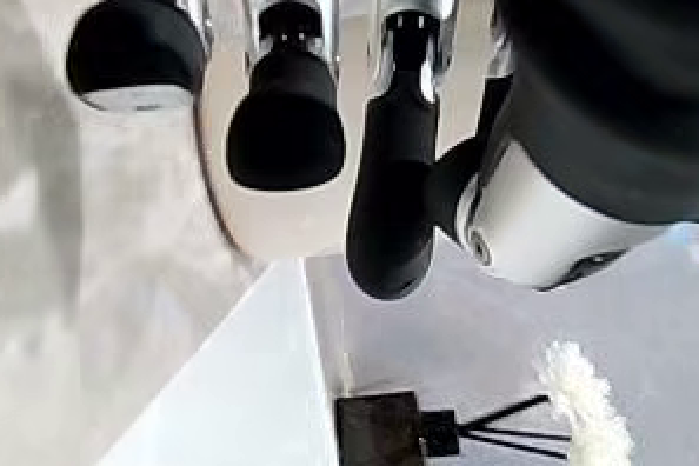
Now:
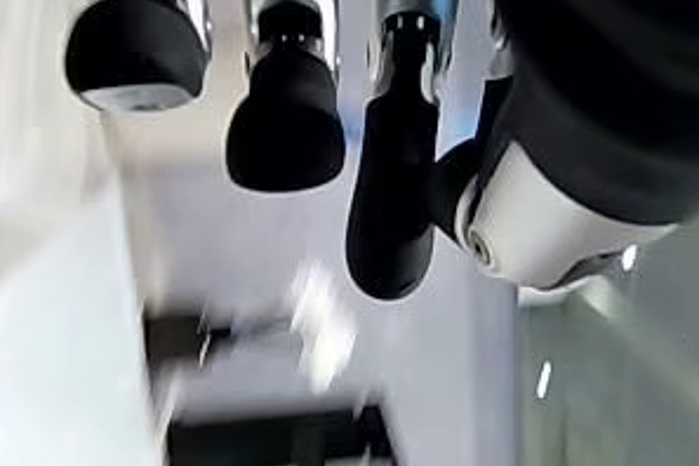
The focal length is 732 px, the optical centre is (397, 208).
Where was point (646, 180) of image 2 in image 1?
on the gripper
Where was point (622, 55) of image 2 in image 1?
on the gripper
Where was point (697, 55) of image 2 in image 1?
on the gripper
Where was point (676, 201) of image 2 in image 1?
on the gripper
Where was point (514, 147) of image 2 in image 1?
on the gripper
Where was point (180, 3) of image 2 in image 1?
on the gripper
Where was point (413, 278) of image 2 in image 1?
on the gripper
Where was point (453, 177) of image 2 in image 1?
on the gripper
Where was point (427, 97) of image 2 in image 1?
on the gripper
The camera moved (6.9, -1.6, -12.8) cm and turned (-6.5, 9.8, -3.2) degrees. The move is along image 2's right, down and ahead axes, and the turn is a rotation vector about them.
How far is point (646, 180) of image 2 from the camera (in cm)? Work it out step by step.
Same point in image 1: it moves with the camera, so can't triangulate
Depth by eye: about 7.6 cm
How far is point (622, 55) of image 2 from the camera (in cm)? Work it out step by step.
Same point in image 1: it moves with the camera, so can't triangulate
Depth by eye: about 6.4 cm
